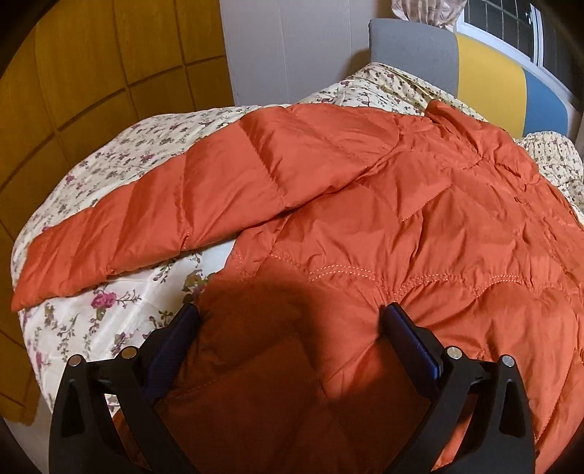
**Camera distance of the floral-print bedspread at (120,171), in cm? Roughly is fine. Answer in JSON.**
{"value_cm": 29}

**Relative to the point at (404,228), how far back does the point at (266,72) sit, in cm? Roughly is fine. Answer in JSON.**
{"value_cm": 100}

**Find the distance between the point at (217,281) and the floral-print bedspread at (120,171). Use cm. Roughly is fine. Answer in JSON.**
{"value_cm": 34}

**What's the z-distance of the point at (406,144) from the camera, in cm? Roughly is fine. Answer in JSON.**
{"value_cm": 18}

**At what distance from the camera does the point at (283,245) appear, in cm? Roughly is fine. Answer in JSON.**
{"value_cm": 12}

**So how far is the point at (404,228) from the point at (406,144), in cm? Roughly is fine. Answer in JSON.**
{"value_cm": 12}

